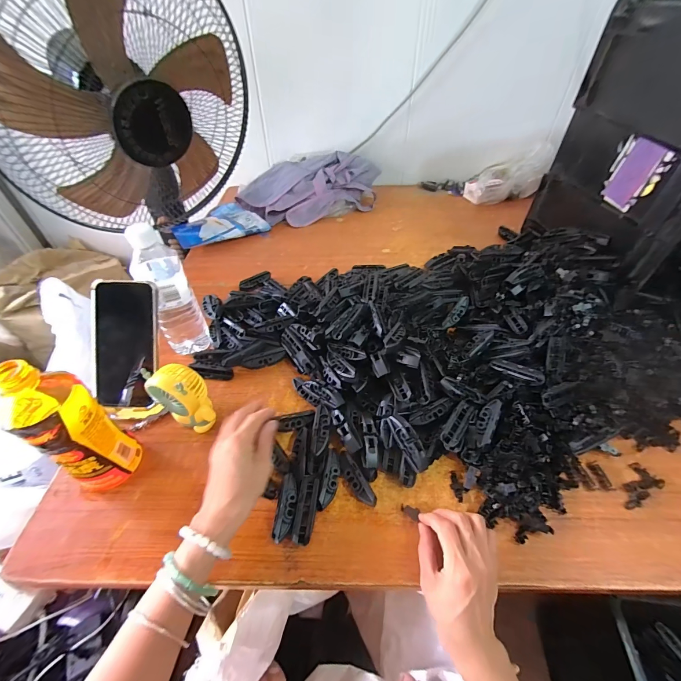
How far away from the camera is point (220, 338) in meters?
0.55

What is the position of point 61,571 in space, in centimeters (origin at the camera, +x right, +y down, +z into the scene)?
(-29.0, 24.1, 34.0)

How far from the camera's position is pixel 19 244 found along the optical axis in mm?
1128

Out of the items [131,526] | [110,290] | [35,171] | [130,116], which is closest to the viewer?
[131,526]

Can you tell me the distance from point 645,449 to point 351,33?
117.4cm

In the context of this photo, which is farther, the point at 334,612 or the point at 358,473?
the point at 334,612

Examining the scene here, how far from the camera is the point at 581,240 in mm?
594

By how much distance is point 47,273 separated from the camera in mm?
1055

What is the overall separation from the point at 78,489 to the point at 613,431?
675mm

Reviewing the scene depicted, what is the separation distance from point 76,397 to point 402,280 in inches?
19.85

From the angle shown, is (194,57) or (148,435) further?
(194,57)

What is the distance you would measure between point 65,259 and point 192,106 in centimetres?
84.4

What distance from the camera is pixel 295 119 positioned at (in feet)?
3.23

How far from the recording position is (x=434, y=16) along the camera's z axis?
2.513ft

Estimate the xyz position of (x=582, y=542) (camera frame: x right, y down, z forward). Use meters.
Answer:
(0.266, 0.222, 0.359)

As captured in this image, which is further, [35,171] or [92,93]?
[35,171]

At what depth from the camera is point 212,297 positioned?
616mm

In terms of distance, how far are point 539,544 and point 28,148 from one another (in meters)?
0.91

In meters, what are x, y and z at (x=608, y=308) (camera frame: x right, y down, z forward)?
(0.419, -0.050, 0.512)

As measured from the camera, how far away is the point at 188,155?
647 millimetres

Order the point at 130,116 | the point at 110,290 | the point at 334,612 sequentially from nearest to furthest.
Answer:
1. the point at 110,290
2. the point at 130,116
3. the point at 334,612

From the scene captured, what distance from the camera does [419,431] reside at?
432 millimetres

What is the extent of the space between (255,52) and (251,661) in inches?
48.45
